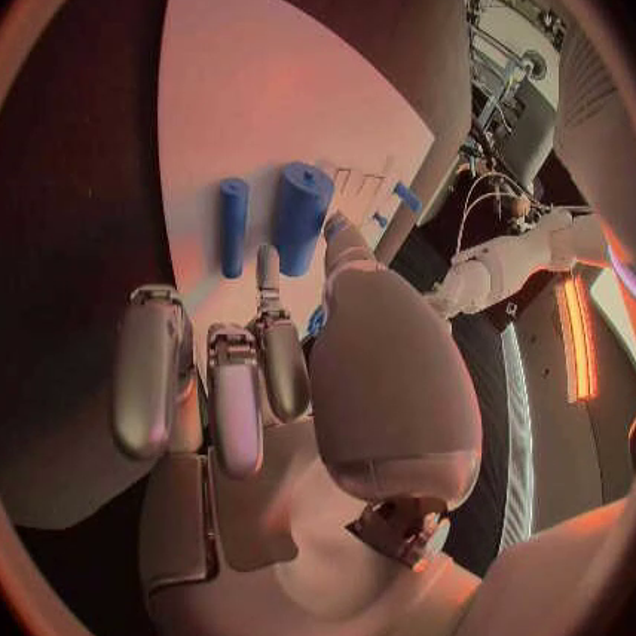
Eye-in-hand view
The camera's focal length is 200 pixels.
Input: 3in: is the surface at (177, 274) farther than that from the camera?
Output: Yes.
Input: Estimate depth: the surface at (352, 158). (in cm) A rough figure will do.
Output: Around 15cm.
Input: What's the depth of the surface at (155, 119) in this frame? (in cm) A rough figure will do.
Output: Around 5cm.
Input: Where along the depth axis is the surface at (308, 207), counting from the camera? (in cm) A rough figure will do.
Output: Around 11cm.
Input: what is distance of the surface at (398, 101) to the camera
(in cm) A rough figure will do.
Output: Around 14cm.
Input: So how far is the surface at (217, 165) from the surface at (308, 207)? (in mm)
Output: Around 56mm.
